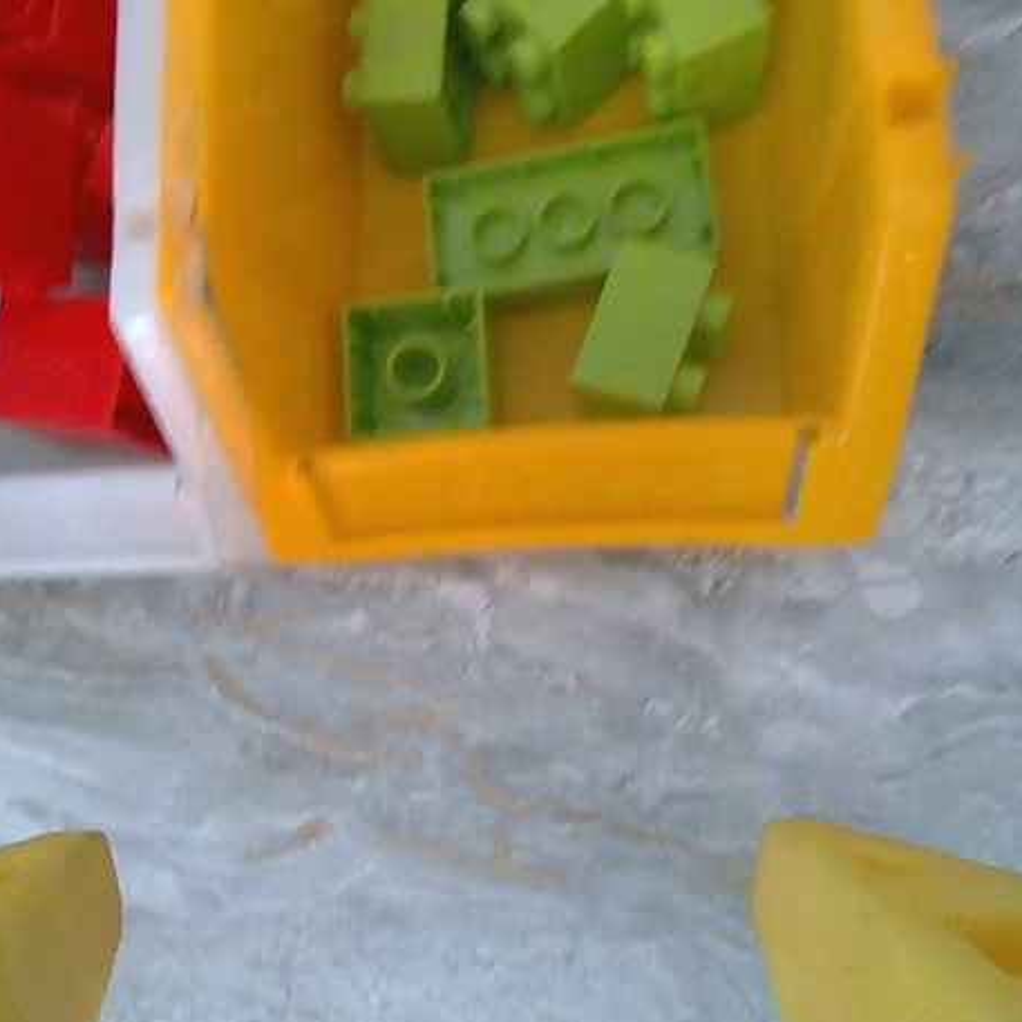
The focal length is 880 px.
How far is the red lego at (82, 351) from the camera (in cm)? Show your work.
Physical size ~ 3.3 cm
Opposite edges: (68, 433), (92, 296)
Size in the image = sqrt((92 - 68)**2 + (433 - 296)**2) = 139 px
Depth = focal length * physical size / size in the image = 880 * 3.3 / 139 = 20.9 cm
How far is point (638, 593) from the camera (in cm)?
19.9
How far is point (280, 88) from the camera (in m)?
0.174
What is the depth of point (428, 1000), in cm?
20.0
